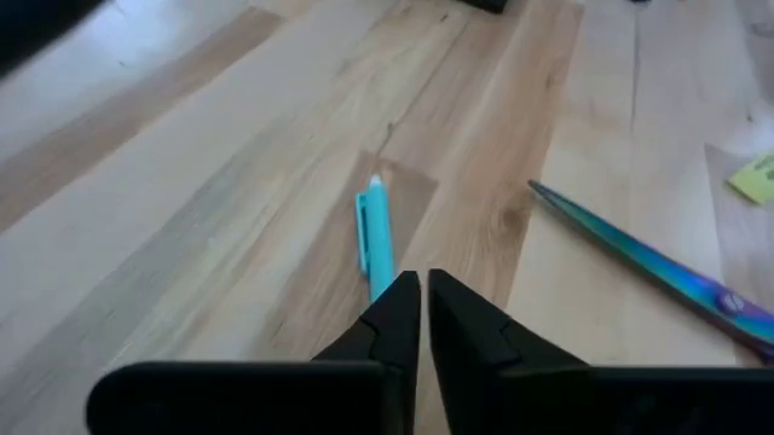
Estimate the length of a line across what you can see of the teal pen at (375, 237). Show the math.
Physical size: about 1.4 cm
Opposite edges: (358, 239), (391, 237)
Apparent size = sqrt((391 - 358)^2 + (239 - 237)^2) = 33 px
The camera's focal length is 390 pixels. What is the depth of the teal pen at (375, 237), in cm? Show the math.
Distance = focal length * physical size / apparent size = 390 * 1.4 / 33 = 16.5 cm
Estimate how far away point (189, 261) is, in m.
0.14
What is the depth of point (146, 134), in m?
0.18
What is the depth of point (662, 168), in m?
0.21
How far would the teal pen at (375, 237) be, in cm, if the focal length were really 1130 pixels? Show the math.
Distance = focal length * physical size / apparent size = 1130 * 1.4 / 33 = 47.9 cm
